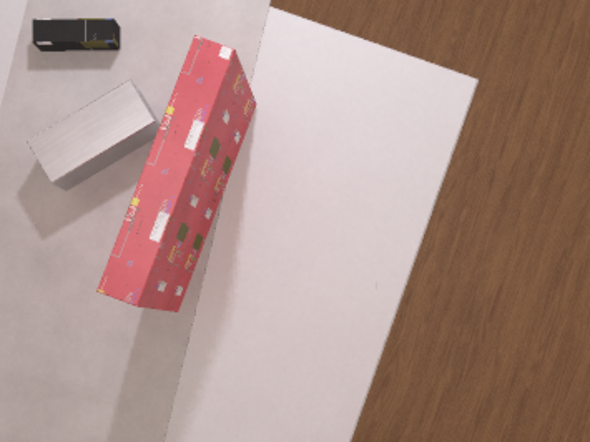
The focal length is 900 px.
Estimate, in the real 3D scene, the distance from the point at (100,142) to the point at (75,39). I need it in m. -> 0.108
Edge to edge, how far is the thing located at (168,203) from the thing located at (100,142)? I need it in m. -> 0.039
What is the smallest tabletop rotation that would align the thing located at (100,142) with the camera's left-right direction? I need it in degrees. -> 31
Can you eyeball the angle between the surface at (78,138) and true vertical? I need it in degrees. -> 90
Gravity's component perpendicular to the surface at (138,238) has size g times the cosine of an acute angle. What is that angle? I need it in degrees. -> 0
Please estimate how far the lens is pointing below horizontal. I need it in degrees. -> 82
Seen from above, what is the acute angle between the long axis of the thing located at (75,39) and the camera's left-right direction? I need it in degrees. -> 1
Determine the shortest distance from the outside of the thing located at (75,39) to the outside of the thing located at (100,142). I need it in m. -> 0.046
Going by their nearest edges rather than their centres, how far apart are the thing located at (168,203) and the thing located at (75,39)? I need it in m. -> 0.109
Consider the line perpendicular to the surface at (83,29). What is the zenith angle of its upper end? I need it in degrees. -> 0
